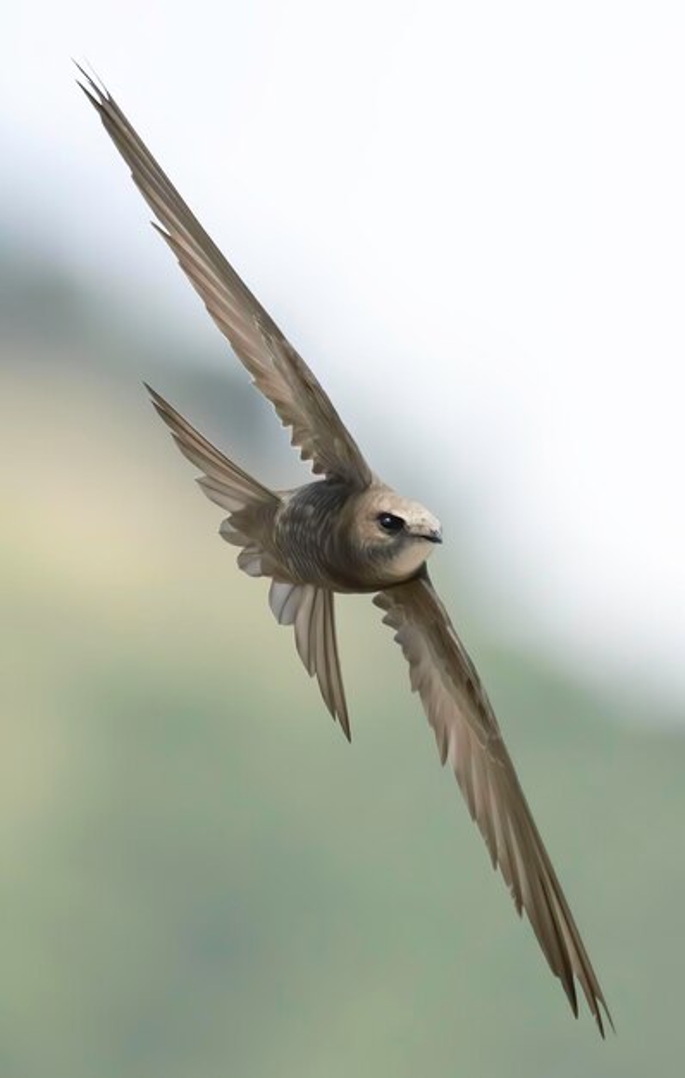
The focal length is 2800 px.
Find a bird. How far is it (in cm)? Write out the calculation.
Pixel: (348, 557)
Endpoints: (80, 68), (603, 1032)
Size in the image = √((603 − 80)² + (1032 − 68)²) = 1097 px
Physical size ≈ 41.0 cm
Distance = focal length × physical size ÷ size in the image = 2800 × 41.0 ÷ 1097 = 104.6 cm
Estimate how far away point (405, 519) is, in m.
0.955
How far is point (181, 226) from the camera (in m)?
0.987
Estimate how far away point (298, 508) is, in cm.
104.0
